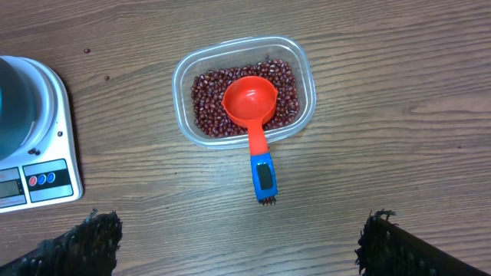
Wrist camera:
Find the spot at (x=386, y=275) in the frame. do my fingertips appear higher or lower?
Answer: The fingertips are higher in the frame.
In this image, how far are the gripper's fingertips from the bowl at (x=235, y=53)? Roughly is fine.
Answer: I'd put it at 239mm.
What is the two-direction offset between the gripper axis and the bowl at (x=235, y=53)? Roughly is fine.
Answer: The gripper should go 11mm left and 39mm up.
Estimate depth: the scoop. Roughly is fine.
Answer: Looks like 320mm.
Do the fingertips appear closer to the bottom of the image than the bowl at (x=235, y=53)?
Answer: Yes.
